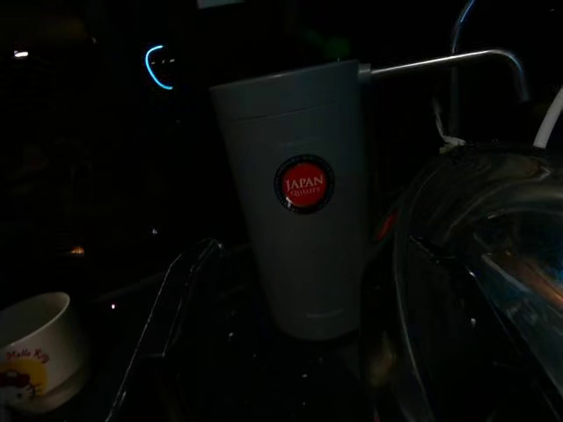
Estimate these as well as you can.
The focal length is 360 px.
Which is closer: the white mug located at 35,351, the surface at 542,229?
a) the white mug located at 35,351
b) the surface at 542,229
b) the surface at 542,229
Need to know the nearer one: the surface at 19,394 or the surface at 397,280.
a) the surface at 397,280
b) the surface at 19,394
a) the surface at 397,280
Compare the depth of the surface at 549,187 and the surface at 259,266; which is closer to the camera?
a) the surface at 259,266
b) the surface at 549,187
b) the surface at 549,187
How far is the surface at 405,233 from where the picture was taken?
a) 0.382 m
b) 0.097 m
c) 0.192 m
b) 0.097 m
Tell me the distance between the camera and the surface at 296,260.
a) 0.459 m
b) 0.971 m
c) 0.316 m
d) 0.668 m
c) 0.316 m
